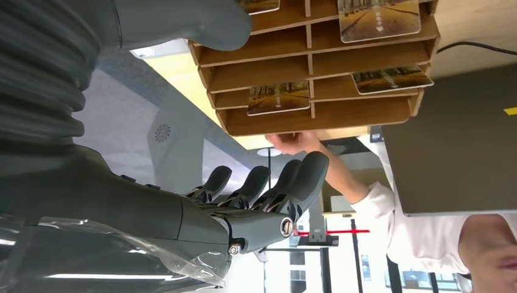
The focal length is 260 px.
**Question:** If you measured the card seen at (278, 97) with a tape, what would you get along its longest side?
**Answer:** close to 5.0 centimetres

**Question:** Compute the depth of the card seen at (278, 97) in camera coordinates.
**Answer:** It's about 22.1 centimetres away.

